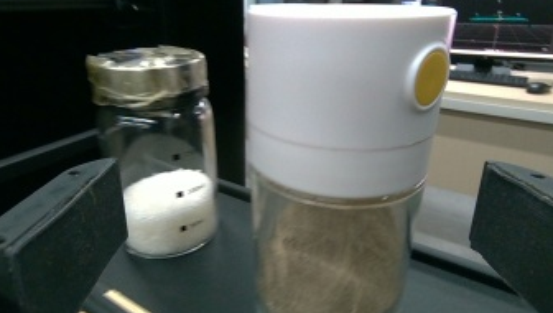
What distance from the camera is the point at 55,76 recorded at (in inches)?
45.86

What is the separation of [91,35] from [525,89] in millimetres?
1620

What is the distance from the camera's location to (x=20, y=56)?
41.73 inches

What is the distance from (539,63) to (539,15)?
0.639ft

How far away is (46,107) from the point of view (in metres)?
1.159

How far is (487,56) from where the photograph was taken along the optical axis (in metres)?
1.574

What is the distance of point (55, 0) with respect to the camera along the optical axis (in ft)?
3.532

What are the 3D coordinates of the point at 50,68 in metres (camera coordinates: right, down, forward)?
(-0.752, -0.292, 1.145)

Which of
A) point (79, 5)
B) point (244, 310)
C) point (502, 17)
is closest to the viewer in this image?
point (244, 310)

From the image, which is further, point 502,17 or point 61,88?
point 502,17

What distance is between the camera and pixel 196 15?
4.129 ft

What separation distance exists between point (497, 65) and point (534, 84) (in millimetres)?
297

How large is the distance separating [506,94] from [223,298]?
1387 millimetres

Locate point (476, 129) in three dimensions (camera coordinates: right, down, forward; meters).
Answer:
(0.747, -0.102, 1.359)

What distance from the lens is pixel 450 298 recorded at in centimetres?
31.2

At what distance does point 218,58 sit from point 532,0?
4.179 feet

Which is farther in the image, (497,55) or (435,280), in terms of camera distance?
(497,55)

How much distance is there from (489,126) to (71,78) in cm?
151.3

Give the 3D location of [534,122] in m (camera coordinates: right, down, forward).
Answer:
(0.891, -0.118, 1.262)

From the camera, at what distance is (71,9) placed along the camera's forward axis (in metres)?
1.117

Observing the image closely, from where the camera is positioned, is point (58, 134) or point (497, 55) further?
point (497, 55)

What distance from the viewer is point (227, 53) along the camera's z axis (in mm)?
1267

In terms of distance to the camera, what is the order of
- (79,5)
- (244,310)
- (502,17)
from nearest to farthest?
1. (244,310)
2. (79,5)
3. (502,17)
